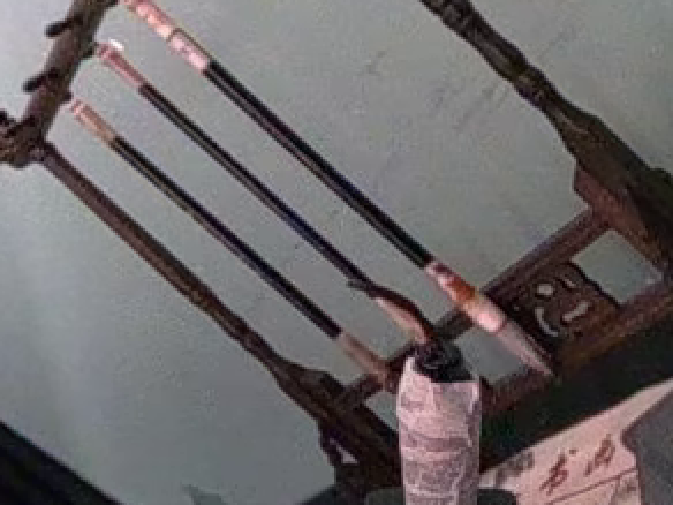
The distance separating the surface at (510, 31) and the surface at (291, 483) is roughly 54.4 centimetres.
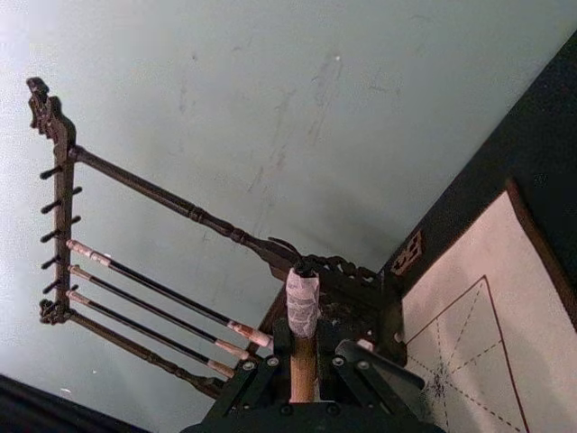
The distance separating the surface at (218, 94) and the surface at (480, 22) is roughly 24.1 centimetres.
